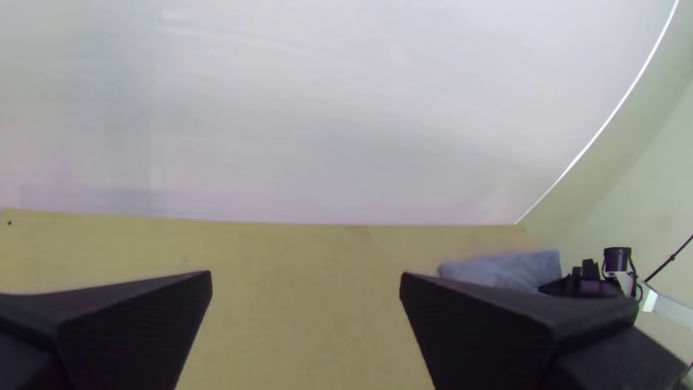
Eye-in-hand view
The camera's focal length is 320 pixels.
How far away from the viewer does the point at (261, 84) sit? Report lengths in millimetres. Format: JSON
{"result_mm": 432}
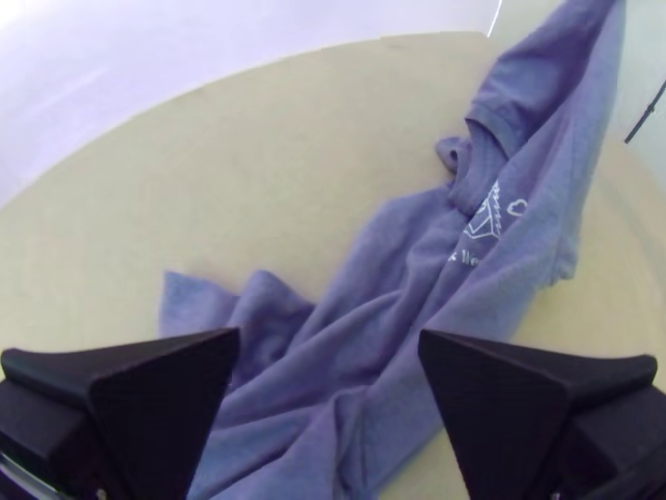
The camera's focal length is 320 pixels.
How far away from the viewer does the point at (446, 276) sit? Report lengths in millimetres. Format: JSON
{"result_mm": 185}
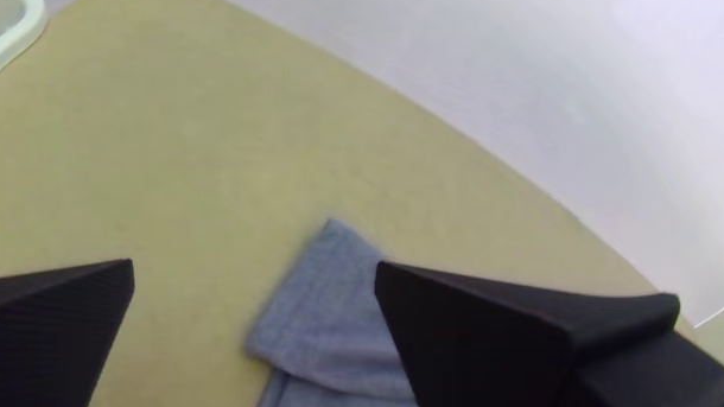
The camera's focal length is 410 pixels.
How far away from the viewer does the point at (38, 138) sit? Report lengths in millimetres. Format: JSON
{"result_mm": 189}
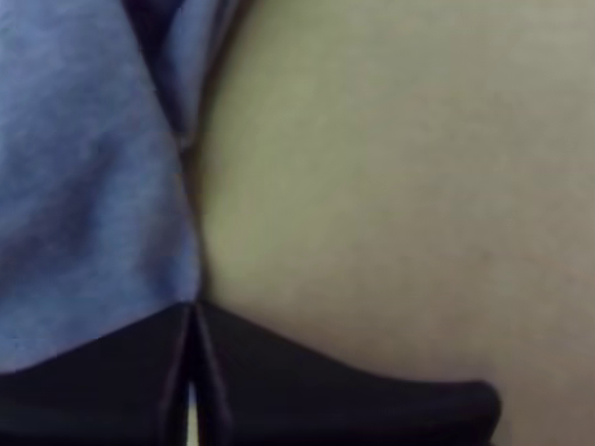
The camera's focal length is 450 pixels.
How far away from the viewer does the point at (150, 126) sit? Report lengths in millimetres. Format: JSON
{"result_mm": 97}
